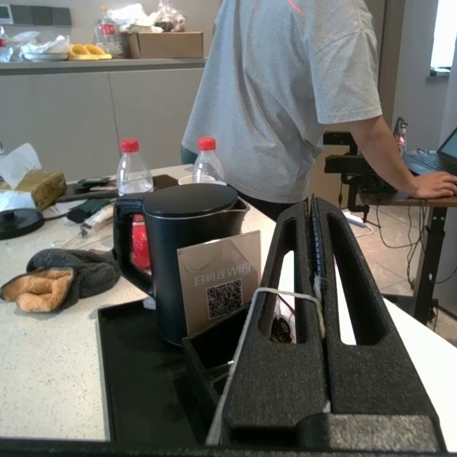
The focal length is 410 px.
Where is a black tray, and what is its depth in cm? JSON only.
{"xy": [152, 407], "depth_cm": 45.3}
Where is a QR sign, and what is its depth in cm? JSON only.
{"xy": [226, 292], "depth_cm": 50.2}
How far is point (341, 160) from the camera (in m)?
1.294
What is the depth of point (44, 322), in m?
0.596
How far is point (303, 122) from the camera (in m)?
1.116
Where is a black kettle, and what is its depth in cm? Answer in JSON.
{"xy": [195, 213], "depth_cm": 47.0}
